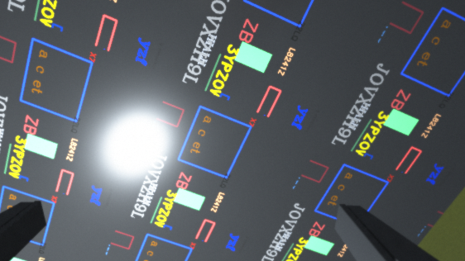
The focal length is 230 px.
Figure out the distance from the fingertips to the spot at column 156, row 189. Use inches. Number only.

10.3

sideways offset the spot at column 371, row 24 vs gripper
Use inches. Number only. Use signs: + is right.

+7.5

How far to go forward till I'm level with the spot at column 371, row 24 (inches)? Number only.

8.8

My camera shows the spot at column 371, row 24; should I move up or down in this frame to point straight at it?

up

